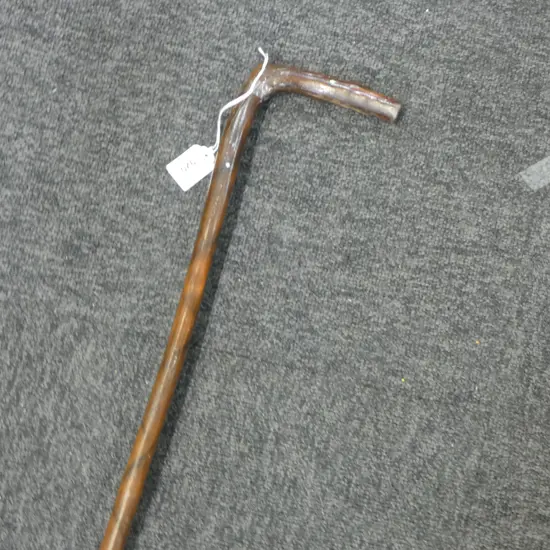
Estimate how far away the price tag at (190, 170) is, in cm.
147.3
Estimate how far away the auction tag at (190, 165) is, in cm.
147.3
